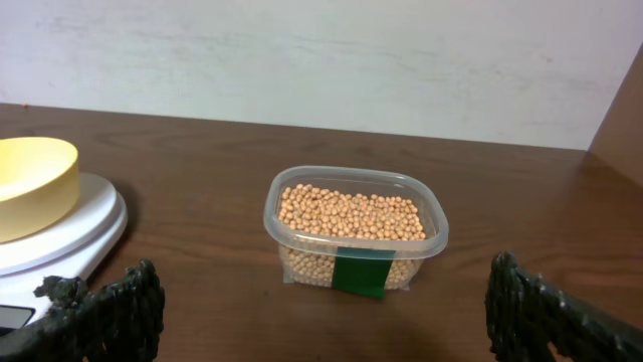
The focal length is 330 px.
To keep a napkin apart from the scale located at x=63, y=251, which side of the photo, left or right, should it be placed on?
A) right B) left
A)
Suppose a sheet of paper hides the photo's right half. Would most of the pale-yellow bowl located at x=38, y=159 be hidden?
A) no B) yes
A)
